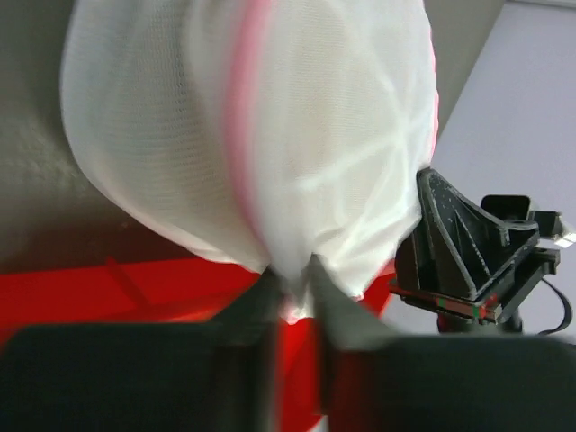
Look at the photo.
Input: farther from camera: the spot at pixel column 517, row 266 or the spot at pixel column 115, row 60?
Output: The spot at pixel column 517, row 266.
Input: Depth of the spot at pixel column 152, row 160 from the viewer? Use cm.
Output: 12.9 cm.
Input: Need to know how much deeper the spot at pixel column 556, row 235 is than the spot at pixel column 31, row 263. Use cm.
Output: 9.0 cm.
